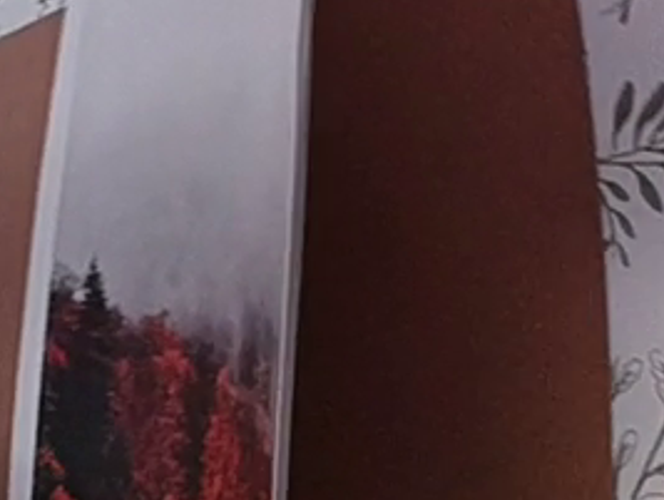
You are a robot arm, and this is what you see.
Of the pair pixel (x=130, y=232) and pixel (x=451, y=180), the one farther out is pixel (x=130, y=232).
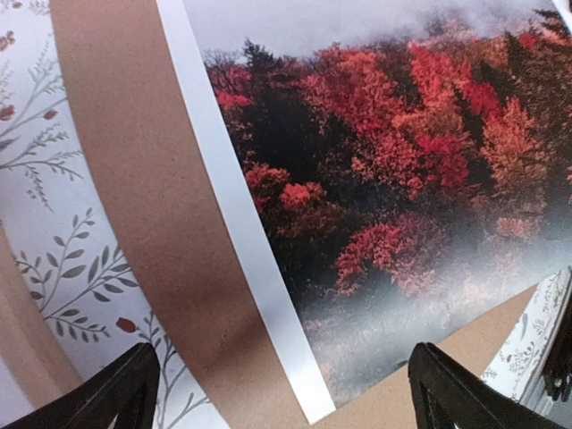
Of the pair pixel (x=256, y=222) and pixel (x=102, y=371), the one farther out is pixel (x=256, y=222).
